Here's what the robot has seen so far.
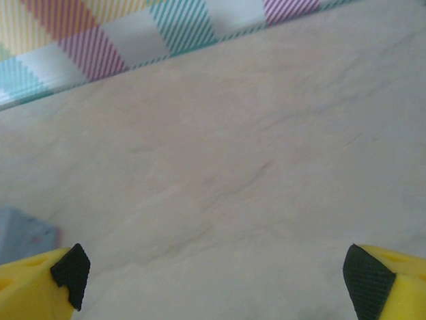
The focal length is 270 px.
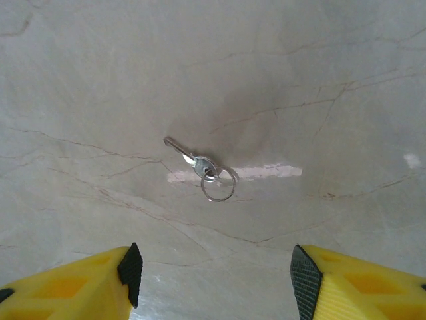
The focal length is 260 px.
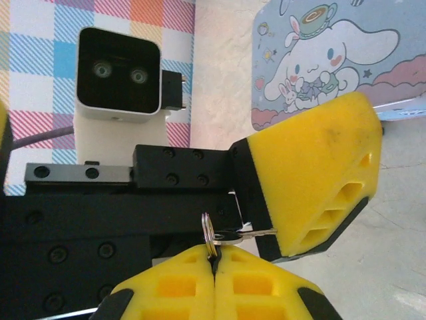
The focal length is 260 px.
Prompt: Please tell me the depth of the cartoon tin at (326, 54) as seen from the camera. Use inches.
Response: approximately 7.6in

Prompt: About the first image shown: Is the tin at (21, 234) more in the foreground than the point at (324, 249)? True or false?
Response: false

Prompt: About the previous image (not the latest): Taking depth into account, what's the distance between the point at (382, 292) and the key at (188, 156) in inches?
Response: approximately 3.3in

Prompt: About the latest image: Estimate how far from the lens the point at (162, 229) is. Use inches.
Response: approximately 4.5in

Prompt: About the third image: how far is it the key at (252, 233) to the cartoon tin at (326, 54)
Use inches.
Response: approximately 6.1in

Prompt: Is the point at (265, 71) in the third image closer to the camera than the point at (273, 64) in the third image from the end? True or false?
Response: true

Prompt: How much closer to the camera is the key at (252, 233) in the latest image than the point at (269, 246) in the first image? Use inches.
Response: 5.9in

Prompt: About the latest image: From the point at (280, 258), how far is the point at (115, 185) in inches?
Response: approximately 3.2in

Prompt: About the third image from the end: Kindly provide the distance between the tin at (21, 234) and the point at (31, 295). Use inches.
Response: approximately 10.6in

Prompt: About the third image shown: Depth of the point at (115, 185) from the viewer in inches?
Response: approximately 4.9in

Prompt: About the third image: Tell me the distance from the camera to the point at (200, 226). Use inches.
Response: approximately 4.8in

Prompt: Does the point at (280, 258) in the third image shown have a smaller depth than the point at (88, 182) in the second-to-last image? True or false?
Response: true

